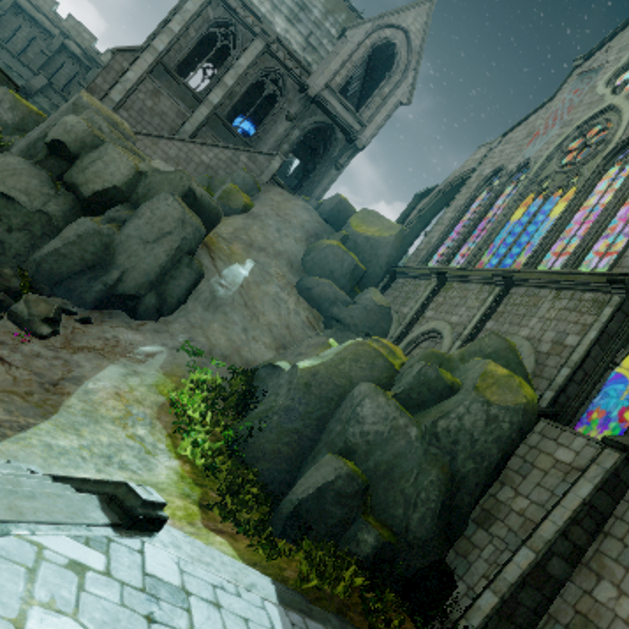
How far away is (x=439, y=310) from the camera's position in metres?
23.4

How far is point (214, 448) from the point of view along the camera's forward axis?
45.8ft

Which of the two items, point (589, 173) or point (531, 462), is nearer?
point (531, 462)

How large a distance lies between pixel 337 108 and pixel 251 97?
346 inches

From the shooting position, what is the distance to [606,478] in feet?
35.1

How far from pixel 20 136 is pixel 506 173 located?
21.1 meters

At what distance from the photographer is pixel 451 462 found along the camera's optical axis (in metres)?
12.2

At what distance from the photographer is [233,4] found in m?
33.6

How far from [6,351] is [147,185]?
7478 mm

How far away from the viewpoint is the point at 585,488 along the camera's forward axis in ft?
35.6

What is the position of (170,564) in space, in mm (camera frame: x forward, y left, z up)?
(7283, 1834, -3247)

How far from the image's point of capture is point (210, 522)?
1125 cm

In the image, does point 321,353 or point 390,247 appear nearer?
point 321,353

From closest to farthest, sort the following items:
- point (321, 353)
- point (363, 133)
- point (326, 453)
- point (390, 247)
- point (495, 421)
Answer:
point (495, 421)
point (326, 453)
point (321, 353)
point (390, 247)
point (363, 133)

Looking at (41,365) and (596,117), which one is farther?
(596,117)

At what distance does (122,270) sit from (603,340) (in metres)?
13.8

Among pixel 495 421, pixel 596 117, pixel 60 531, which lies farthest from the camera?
pixel 596 117

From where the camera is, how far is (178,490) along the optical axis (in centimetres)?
1199

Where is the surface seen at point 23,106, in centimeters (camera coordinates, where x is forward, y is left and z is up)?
(2632, 1131, 804)

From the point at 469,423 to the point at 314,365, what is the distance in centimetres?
513

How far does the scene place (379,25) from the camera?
3496 cm

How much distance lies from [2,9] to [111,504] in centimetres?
4986

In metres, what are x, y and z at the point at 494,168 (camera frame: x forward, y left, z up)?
(29.60, -9.49, 7.52)
